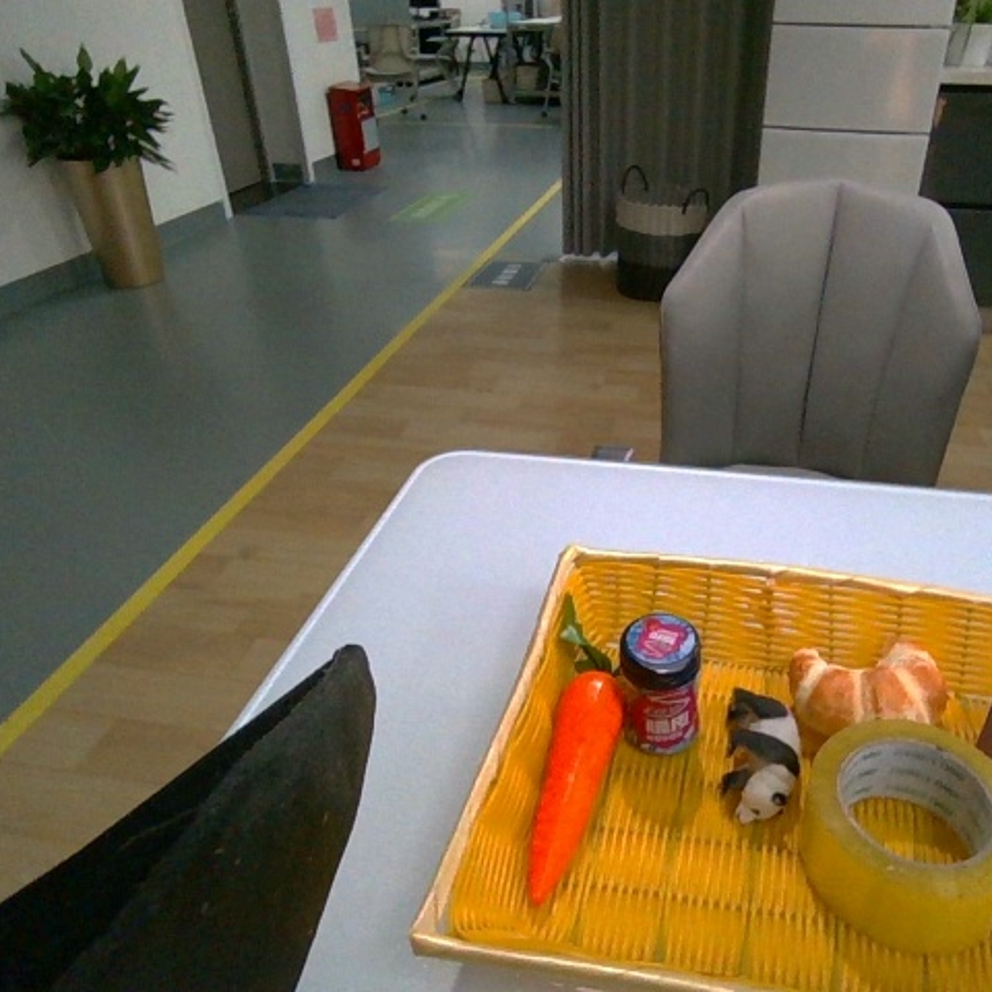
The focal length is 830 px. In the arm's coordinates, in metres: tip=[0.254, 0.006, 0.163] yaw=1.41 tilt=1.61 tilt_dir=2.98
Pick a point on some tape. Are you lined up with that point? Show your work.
Tape: pixel (922, 908)
Going straight down, the gripper lands: below the picture
Offset right in the picture ≈ 0.143 m
Offset up in the picture ≈ 0.173 m
Picture right, in the arm's axes = (cos(yaw), sin(yaw)) = (cos(1.41), sin(1.41)) = (0.160, 0.987)
Picture up, in the arm's axes = (-sin(yaw), cos(yaw)) = (-0.987, 0.160)
Move = offset right * picture right + offset up * picture up = 0.143 * (0.160, 0.987) + 0.173 * (-0.987, 0.160) = (-0.148, 0.169) m
Target = tip + move = (0.254, 0.006) + (-0.148, 0.169) = (0.106, 0.175) m
Length of the move = sqrt((-0.148)^2 + 0.169^2) = 0.225 m
Lined up (within 0.02 m)? 0.225 >= 0.02, so no
